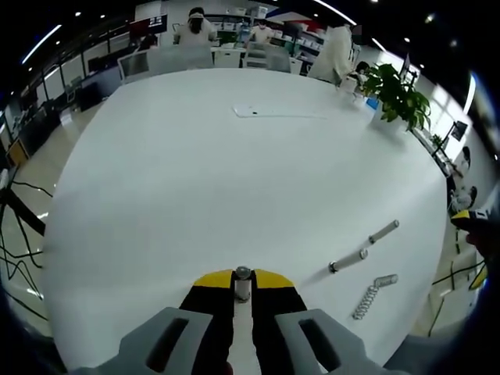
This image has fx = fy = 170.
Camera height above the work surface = 18.0 cm
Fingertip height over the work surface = 5.3 cm
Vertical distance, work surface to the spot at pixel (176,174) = 0.0 cm
